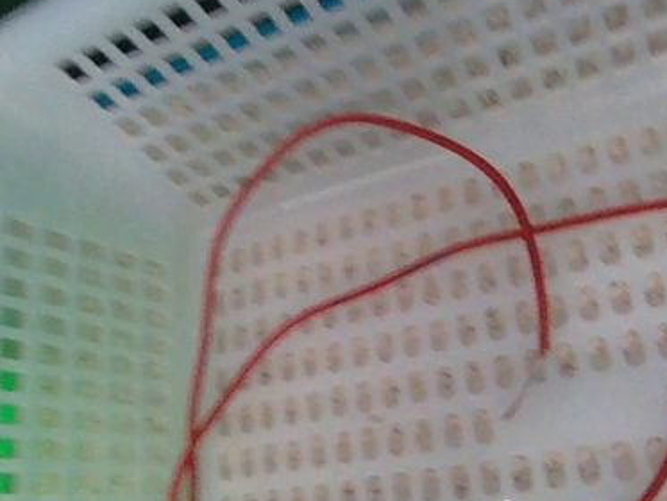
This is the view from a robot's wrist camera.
Prompt: Depth reading at pixel (x=378, y=467)?
Response: 22.4 cm

Prompt: Could you estimate how far pixel (x=165, y=120) is from the camera?
Response: 24.6 cm

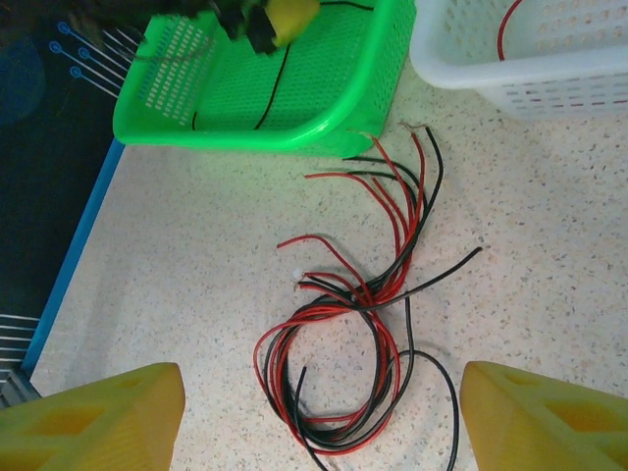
Prompt: Depth reading at pixel (x=243, y=177)?
Response: 45.0 cm

Prompt: Could you estimate how far pixel (x=61, y=60) is from the camera?
Response: 63.8 cm

